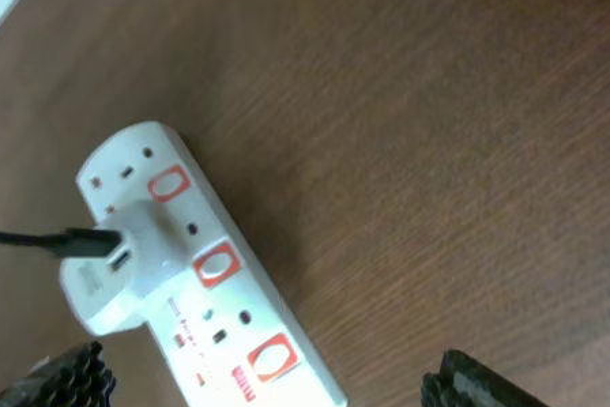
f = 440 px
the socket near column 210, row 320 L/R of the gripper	Left
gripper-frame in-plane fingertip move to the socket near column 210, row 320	Left: 33 millimetres, then down: 76 millimetres
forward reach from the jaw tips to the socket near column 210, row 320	109 millimetres
